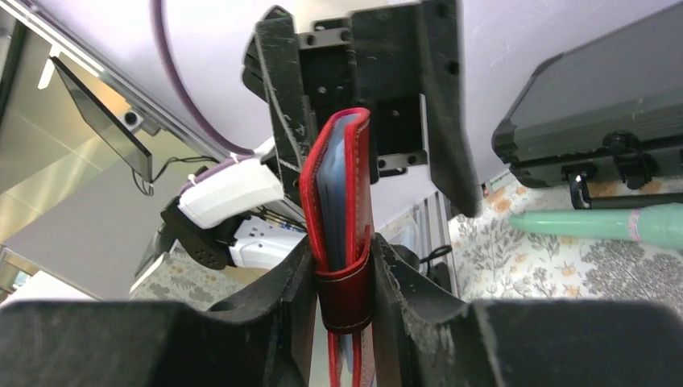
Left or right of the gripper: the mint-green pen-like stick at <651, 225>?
Right
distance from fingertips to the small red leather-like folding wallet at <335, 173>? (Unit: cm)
4.2 cm
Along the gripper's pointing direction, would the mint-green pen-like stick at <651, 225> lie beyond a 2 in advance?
Yes
